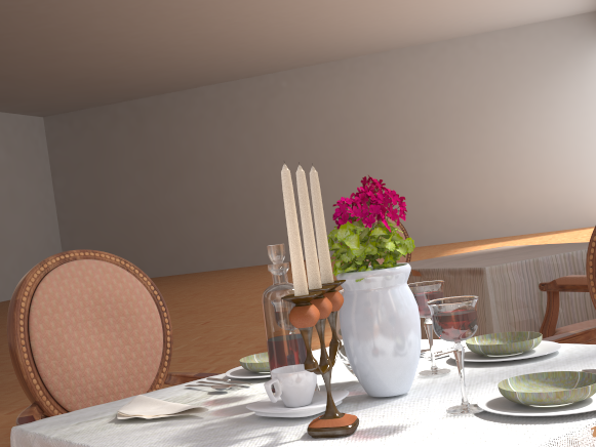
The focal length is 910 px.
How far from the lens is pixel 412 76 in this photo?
1855cm

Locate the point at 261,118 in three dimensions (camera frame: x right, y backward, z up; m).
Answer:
(-0.79, -19.45, 2.23)

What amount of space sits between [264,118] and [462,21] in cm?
480

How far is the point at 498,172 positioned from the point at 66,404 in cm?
1692

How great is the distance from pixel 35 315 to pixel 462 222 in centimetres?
1696

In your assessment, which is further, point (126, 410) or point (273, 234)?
point (273, 234)

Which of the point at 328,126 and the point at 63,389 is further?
the point at 328,126

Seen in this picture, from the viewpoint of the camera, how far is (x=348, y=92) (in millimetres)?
18925

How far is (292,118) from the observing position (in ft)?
63.2

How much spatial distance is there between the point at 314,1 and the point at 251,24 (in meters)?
1.30

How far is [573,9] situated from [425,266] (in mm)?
14788

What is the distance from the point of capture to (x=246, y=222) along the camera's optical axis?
64.4ft

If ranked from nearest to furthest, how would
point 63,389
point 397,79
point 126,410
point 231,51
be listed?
point 126,410 → point 63,389 → point 231,51 → point 397,79

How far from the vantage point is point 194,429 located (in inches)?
46.9

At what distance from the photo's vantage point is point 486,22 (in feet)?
56.0

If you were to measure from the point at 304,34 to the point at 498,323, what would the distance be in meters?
13.0

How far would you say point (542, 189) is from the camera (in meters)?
18.0

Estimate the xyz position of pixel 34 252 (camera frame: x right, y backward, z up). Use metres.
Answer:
(-5.83, -19.76, -0.64)

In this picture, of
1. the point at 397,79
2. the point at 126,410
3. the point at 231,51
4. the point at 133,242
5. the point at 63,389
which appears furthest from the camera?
the point at 133,242

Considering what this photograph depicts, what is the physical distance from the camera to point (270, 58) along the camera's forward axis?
17.6 m

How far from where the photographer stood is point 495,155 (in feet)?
59.7

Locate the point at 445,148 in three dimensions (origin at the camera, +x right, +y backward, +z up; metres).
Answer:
(2.92, -18.44, 1.49)
